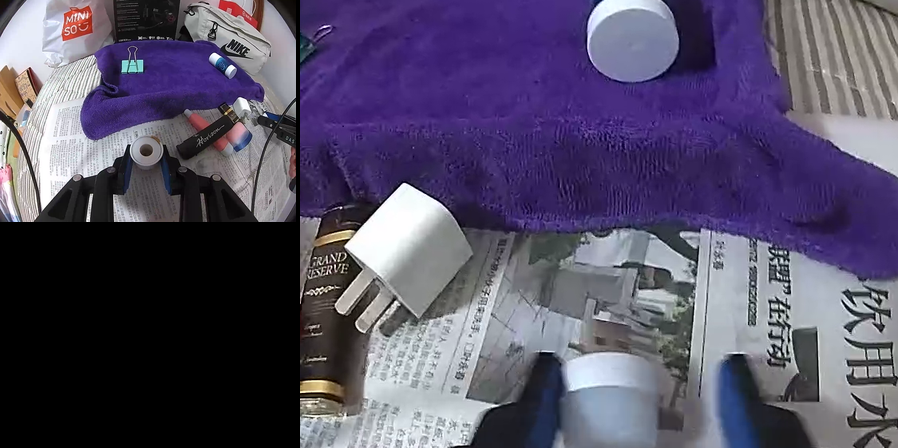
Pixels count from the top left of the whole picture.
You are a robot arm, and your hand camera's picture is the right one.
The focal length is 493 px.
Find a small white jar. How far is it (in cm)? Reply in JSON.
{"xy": [612, 407], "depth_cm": 10.4}
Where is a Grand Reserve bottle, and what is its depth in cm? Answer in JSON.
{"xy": [325, 306], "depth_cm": 13.3}
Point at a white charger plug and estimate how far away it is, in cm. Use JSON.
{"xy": [408, 251], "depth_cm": 12.8}
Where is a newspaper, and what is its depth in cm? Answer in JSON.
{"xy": [871, 339], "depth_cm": 12.8}
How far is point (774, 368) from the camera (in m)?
0.126
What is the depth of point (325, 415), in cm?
12.1
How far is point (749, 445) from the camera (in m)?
0.085
